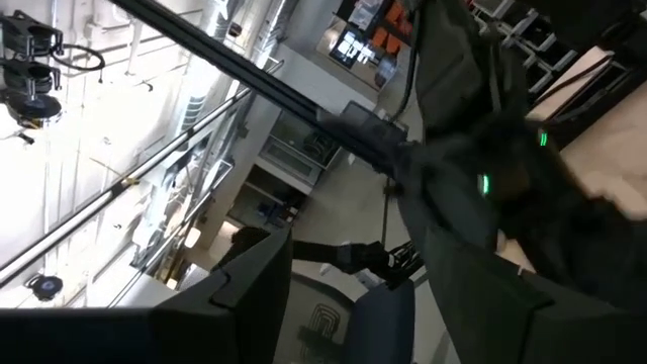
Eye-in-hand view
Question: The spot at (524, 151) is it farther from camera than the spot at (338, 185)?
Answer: No

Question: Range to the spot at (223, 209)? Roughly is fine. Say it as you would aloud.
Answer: Sixteen feet

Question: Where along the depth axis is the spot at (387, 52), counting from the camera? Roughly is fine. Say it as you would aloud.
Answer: Eight feet

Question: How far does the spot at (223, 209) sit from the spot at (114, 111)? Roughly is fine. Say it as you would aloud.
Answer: Seven feet

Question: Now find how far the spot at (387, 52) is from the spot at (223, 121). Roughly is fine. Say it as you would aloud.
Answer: Ten feet

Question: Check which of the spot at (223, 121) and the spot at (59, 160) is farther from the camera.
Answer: The spot at (223, 121)

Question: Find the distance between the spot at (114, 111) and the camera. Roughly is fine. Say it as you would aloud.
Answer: Eleven feet

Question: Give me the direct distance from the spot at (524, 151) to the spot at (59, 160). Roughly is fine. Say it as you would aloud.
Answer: Twelve feet

